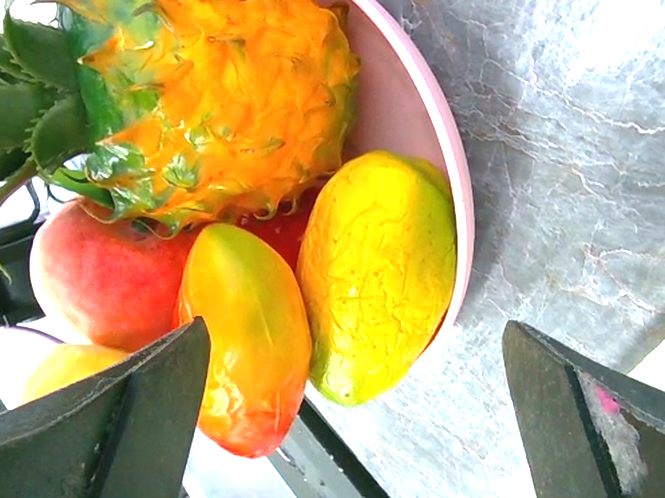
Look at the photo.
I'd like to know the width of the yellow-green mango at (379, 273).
2.3 inches

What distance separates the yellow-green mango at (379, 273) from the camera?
7.0 inches

